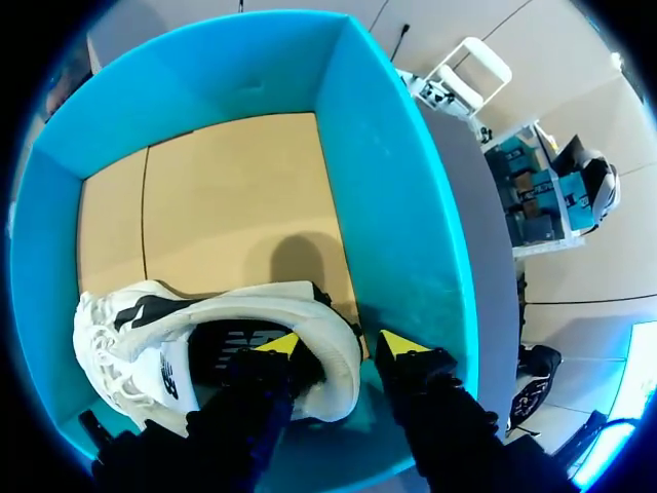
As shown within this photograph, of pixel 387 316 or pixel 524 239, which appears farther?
pixel 524 239

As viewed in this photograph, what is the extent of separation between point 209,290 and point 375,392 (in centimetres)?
16.7

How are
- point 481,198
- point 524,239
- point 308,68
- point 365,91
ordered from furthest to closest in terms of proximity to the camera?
point 524,239
point 481,198
point 308,68
point 365,91

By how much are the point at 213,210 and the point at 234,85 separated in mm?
125

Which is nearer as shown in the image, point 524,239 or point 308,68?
point 308,68

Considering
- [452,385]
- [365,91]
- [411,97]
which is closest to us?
[452,385]

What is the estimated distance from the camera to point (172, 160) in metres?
0.165

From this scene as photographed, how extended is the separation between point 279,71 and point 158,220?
18.7 cm

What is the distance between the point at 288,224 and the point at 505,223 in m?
0.366

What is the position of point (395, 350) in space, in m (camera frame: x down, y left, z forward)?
(0.045, -0.024, 0.089)

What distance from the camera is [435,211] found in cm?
8.8

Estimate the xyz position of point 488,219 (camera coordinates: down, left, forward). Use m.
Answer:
(-0.054, -0.235, 0.291)

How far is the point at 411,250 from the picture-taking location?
11.2 cm

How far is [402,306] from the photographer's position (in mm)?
130

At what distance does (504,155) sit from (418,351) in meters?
1.552

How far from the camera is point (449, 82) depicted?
0.948 metres

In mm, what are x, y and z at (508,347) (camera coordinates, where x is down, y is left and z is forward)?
(174, -302, 280)

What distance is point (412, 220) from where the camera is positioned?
106mm

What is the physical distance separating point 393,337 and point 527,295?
1.883 m

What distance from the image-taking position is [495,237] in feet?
0.959

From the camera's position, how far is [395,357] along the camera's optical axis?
0.083m

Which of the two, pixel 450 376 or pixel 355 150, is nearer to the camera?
pixel 450 376

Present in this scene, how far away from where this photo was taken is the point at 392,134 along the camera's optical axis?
0.103 metres
